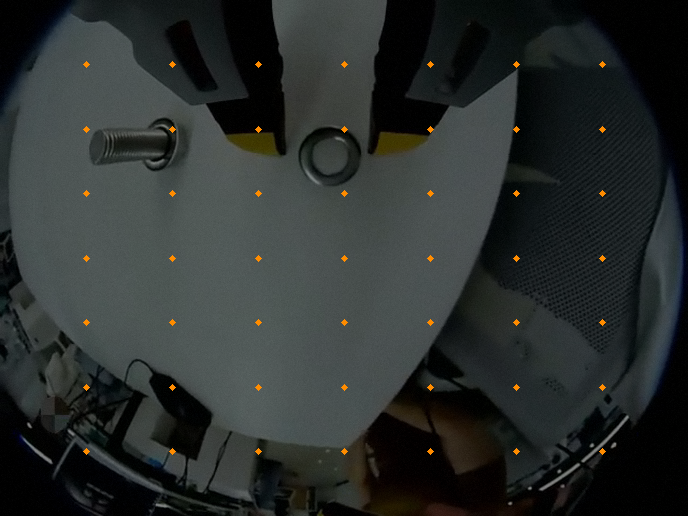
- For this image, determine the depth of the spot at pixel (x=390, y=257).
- About 6.0 inches.
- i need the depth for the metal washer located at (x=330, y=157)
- About 5.0 inches.
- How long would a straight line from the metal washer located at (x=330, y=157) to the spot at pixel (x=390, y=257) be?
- About 3.0 inches.
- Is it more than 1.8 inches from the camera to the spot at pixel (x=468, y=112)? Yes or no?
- Yes.
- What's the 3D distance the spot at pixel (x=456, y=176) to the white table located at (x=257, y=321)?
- About 7.2 inches.
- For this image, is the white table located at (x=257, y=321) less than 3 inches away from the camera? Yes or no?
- No.
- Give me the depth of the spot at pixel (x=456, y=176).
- About 5.2 inches.
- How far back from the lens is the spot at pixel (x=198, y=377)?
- About 8.0 inches.
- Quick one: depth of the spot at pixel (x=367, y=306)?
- About 6.6 inches.
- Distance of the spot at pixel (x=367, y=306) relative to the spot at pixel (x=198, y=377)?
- About 8.5 inches.
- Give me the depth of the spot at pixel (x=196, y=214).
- About 5.3 inches.
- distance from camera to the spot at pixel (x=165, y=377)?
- About 7.9 inches.
